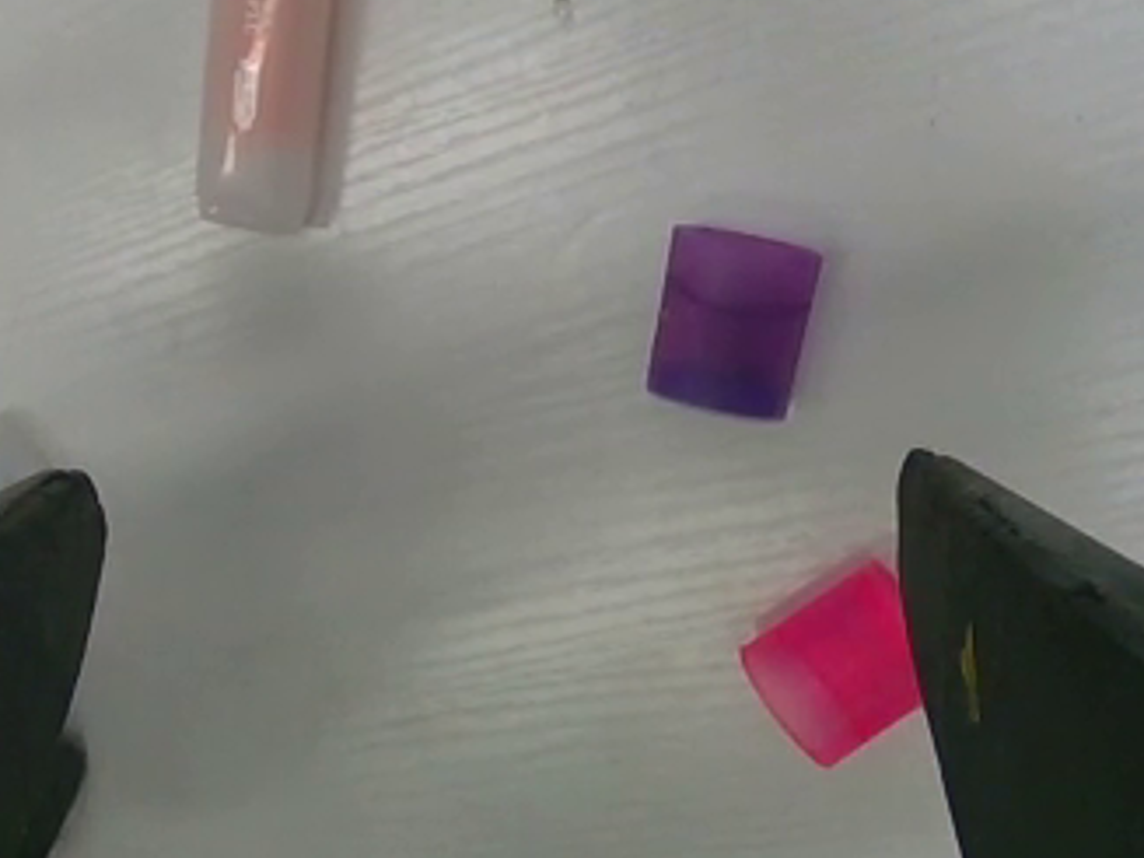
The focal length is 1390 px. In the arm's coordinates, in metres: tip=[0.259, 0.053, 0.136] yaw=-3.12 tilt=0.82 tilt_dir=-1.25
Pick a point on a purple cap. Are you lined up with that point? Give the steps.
Purple cap: at (739, 292)
Spot straight below the gripper: (685, 370)
Error right in the image ≈ 0.009 m
Error up in the image ≈ 0.014 m
Image right, in the arm's axes = (cos(yaw), sin(yaw)) = (cos(-3.12), sin(-3.12)) = (-1.000, -0.022)
Image up, in the arm's axes = (-sin(yaw), cos(yaw)) = (0.022, -1.000)
Move = error right · image right + error up · image up = 0.009 · (-1.000, -0.022) + 0.014 · (0.022, -1.000) = (-0.009, -0.014) m
Goal = tip + move = (0.259, 0.053) + (-0.009, -0.014) = (0.250, 0.039) m
Length of the move = √((-0.009)² + (-0.014)²) = 0.017 m
Lined up (within 0.02 m)? 0.017 < 0.02, so yes
